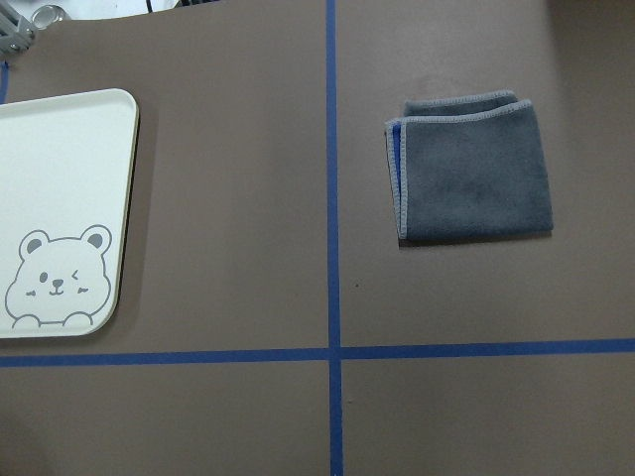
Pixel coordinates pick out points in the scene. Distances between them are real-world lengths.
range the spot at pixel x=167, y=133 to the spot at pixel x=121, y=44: 14.4cm
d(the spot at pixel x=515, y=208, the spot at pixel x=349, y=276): 15.0cm
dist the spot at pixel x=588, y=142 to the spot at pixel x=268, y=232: 29.3cm
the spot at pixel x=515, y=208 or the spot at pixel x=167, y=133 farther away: the spot at pixel x=167, y=133
